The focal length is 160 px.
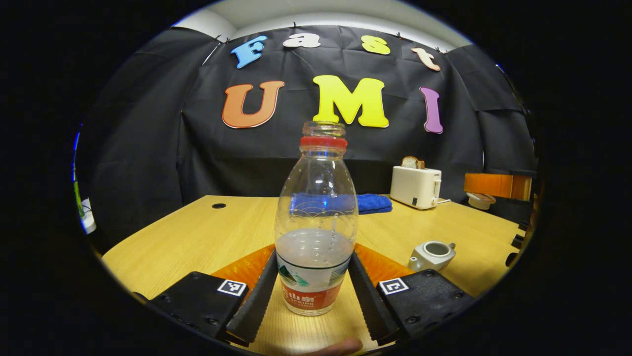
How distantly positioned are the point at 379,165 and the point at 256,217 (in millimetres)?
528

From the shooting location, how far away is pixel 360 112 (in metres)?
0.59

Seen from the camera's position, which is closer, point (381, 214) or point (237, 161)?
point (381, 214)

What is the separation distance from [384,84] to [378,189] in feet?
1.91

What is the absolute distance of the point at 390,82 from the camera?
1.863 ft

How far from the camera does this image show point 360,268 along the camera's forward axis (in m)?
0.09

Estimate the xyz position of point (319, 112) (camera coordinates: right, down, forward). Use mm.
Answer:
(16, -307, 581)

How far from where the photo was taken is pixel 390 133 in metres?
0.60

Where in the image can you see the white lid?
[480, 200]

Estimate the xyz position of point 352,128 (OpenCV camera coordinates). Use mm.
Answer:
(152, -240, 598)

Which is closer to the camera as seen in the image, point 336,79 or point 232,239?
point 232,239

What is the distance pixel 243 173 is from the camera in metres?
0.59

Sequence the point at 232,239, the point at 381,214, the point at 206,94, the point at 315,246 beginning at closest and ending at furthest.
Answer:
1. the point at 315,246
2. the point at 232,239
3. the point at 381,214
4. the point at 206,94

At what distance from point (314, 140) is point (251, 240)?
283 mm

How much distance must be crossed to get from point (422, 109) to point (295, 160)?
2.307 feet

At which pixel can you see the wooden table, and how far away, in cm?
(197,237), 24.7 cm

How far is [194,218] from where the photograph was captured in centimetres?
33.0

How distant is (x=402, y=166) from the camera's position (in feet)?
1.88

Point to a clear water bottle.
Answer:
[316, 217]

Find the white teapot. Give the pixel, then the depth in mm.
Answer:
[432,254], 130 mm

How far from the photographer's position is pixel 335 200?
0.10 meters
